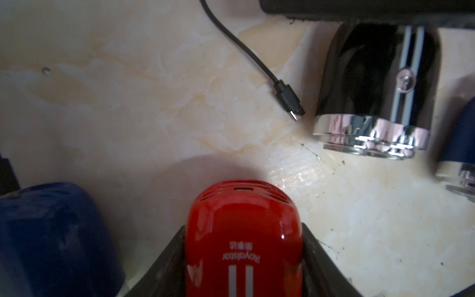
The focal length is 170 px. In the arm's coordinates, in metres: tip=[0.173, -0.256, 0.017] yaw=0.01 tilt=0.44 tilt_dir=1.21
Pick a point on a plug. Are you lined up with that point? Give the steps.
Plug: pixel (288, 99)
Where the gripper would land: (239, 236)
Error right in the image ≈ 0.030 m
Error up in the image ≈ 0.075 m
Image right, in the arm's axes = (cos(yaw), sin(yaw)) = (cos(0.01), sin(0.01)) = (1.000, 0.010)
Image up, in the arm's axes = (-sin(yaw), cos(yaw)) = (-0.010, 1.000)
Move = error right × image right + error up × image up = 0.030 × (1.000, 0.010) + 0.075 × (-0.010, 1.000) = (0.029, 0.075) m
Goal = tip + move = (0.173, -0.256) + (0.029, 0.075) = (0.202, -0.181) m
Length of the move = √(0.029² + 0.075²) = 0.080 m
Lined up (within 0.02 m)? 0.080 ≥ 0.02, so no
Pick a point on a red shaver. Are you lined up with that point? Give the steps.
Red shaver: pixel (243, 211)
Where the gripper would land: (239, 236)
Error right in the image ≈ -0.003 m
Error up in the image ≈ 0.029 m
Image right, in the arm's axes = (cos(yaw), sin(yaw)) = (cos(0.01), sin(0.01)) = (1.000, 0.010)
Image up, in the arm's axes = (-sin(yaw), cos(yaw)) = (-0.010, 1.000)
Move = error right × image right + error up × image up = -0.003 × (1.000, 0.010) + 0.029 × (-0.010, 1.000) = (-0.003, 0.029) m
Goal = tip + move = (0.173, -0.256) + (-0.003, 0.029) = (0.170, -0.227) m
Length of the move = √((-0.003)² + 0.029²) = 0.029 m
Lined up (within 0.02 m)? 0.029 ≥ 0.02, so no
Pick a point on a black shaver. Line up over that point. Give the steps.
Black shaver: pixel (375, 77)
Where the gripper would land: (239, 236)
Error right in the image ≈ 0.060 m
Error up in the image ≈ 0.079 m
Image right, in the arm's axes = (cos(yaw), sin(yaw)) = (cos(0.01), sin(0.01)) = (1.000, 0.010)
Image up, in the arm's axes = (-sin(yaw), cos(yaw)) = (-0.010, 1.000)
Move = error right × image right + error up × image up = 0.060 × (1.000, 0.010) + 0.079 × (-0.010, 1.000) = (0.059, 0.080) m
Goal = tip + move = (0.173, -0.256) + (0.059, 0.080) = (0.232, -0.176) m
Length of the move = √(0.059² + 0.080²) = 0.099 m
Lined up before moving (within 0.02 m)? 0.099 ≥ 0.02, so no
